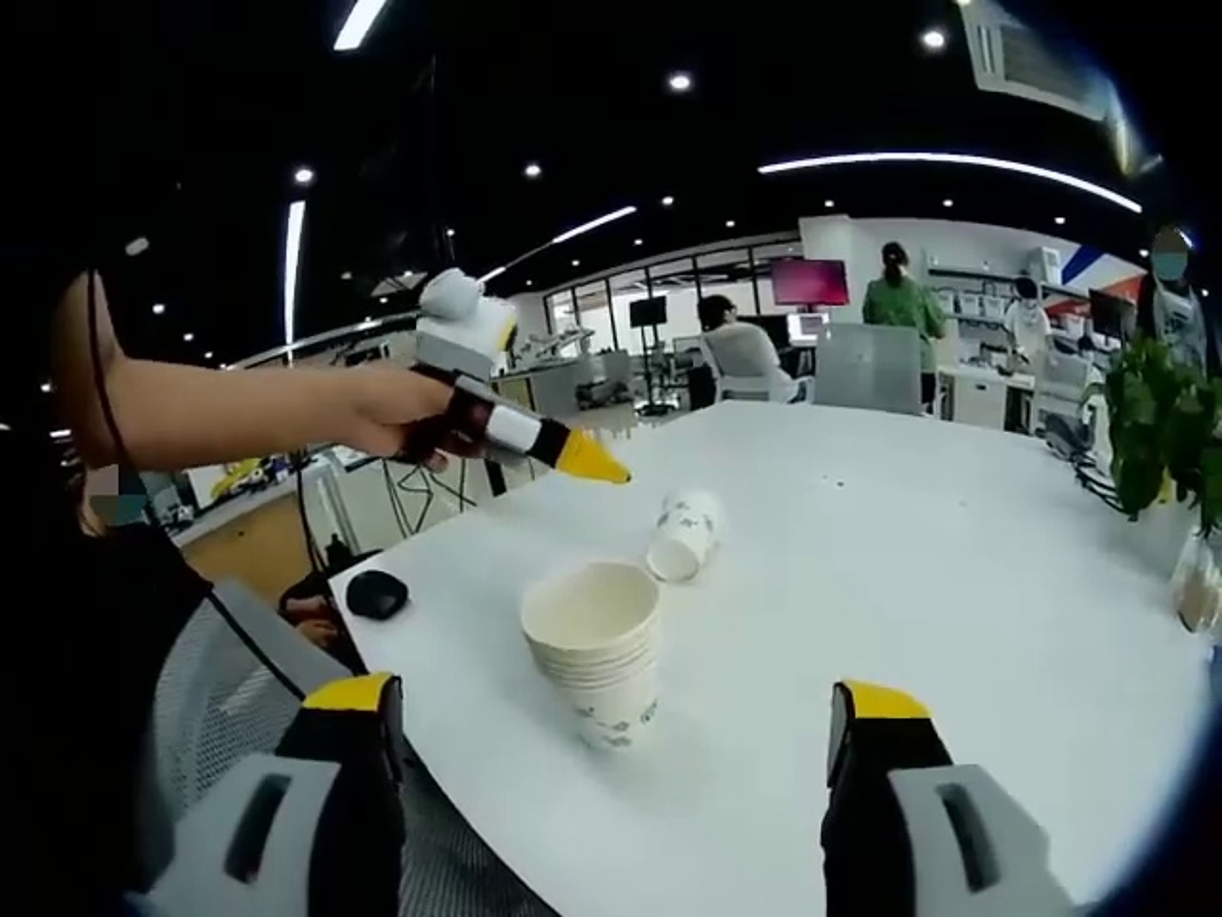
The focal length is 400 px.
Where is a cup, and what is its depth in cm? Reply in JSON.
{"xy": [690, 524], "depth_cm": 38.3}
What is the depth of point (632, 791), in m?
0.187
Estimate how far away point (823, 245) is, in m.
3.601
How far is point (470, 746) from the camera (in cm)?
22.6
